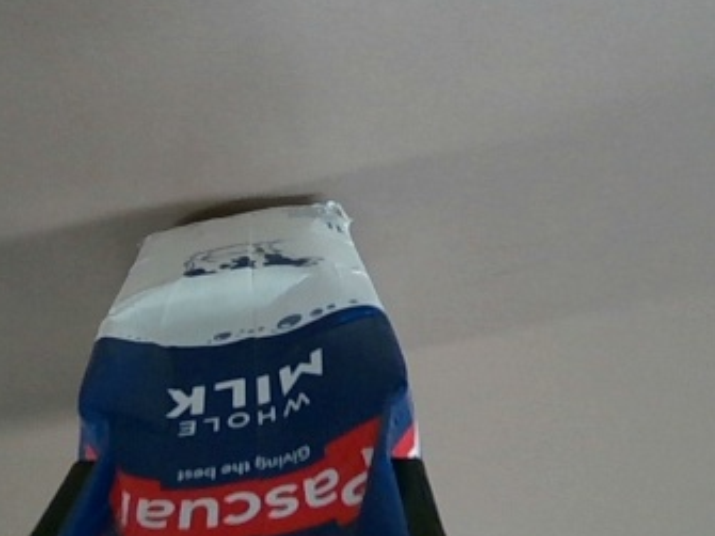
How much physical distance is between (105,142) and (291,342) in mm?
148

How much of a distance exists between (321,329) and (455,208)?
0.529 ft

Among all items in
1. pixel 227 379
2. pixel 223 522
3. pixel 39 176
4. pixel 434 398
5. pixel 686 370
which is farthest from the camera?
pixel 686 370

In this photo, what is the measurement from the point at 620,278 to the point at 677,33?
4.05 inches

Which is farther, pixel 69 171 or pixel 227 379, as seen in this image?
pixel 69 171

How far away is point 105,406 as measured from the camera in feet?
0.524

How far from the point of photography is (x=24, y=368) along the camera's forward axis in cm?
31.4

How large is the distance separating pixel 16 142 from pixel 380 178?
0.134 meters

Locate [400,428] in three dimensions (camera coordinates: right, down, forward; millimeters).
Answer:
(8, 29, 155)

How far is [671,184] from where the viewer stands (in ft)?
1.129

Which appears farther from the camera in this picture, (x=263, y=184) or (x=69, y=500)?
(x=263, y=184)

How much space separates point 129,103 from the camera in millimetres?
283

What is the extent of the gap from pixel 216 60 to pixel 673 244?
0.674 feet

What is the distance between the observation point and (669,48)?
319 millimetres

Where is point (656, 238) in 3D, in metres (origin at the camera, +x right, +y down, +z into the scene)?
(0.124, -0.013, 0.353)

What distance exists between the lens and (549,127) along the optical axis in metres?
0.322

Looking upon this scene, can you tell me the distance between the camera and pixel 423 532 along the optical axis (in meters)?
0.132

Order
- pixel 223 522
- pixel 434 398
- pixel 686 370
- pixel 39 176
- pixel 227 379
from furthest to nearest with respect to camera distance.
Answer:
pixel 686 370 → pixel 434 398 → pixel 39 176 → pixel 227 379 → pixel 223 522

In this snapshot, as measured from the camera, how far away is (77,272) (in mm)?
303

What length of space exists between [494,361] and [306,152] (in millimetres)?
126

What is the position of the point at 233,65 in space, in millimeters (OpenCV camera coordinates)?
(-44, -72, 285)

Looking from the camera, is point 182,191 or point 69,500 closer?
point 69,500

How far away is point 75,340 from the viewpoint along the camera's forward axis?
31.4cm
